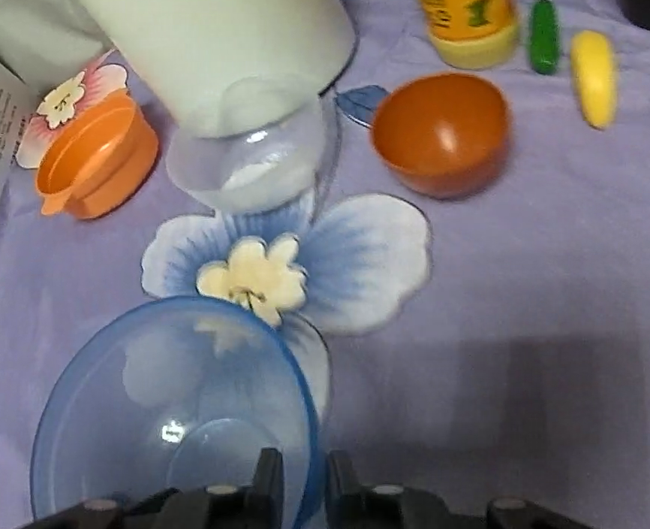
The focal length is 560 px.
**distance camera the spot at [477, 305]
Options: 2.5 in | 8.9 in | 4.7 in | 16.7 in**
8.9 in

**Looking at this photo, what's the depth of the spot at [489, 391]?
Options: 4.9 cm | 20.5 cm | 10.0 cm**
20.5 cm

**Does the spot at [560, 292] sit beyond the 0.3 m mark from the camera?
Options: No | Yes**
No

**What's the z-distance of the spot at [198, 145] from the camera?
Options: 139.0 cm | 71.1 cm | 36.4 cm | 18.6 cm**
36.4 cm

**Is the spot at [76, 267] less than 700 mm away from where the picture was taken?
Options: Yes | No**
Yes

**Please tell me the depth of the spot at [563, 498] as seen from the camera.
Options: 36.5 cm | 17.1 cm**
17.1 cm

